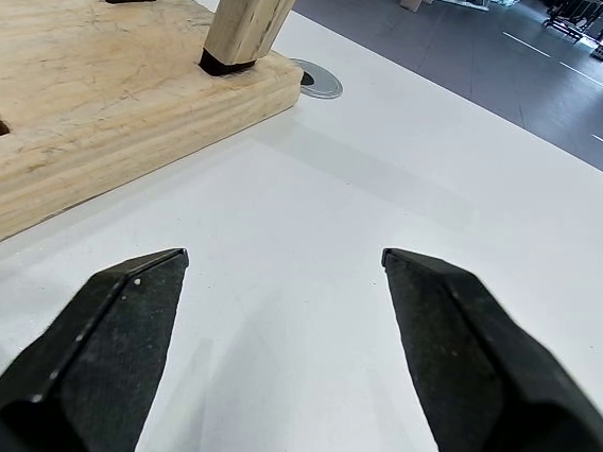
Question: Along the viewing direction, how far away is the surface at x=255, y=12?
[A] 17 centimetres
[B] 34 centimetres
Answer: [A] 17 centimetres

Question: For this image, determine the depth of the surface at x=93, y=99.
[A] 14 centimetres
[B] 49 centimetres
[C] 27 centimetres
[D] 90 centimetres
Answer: [A] 14 centimetres

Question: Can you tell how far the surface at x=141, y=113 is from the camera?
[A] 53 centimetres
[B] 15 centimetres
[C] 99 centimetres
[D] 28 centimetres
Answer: [B] 15 centimetres

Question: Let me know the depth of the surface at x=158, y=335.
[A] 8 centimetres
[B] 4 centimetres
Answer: [A] 8 centimetres

